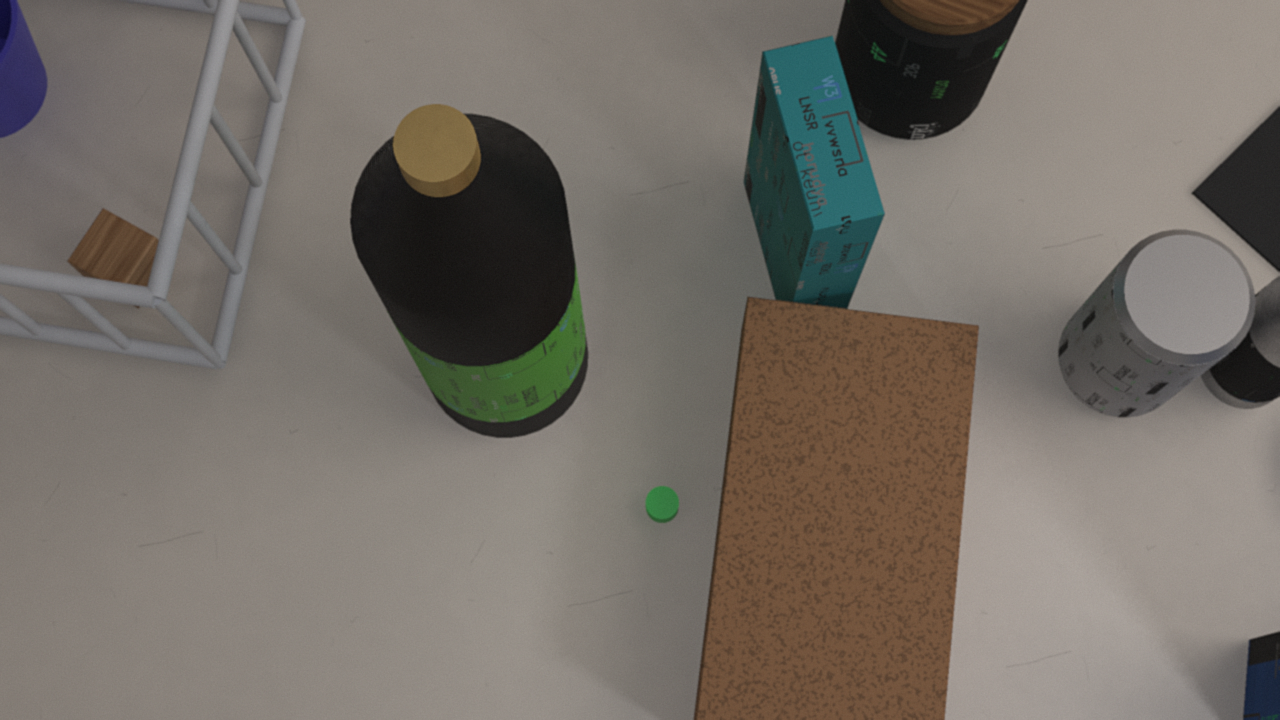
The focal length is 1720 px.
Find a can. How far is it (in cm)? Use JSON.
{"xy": [1156, 323], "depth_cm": 79.5}
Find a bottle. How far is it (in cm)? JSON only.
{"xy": [475, 267], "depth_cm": 66.4}
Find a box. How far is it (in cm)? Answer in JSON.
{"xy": [810, 177], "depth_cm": 76.2}
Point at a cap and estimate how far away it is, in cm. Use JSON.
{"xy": [662, 504], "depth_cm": 88.6}
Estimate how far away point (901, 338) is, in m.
0.855
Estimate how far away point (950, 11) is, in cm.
81.0
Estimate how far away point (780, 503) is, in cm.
83.5
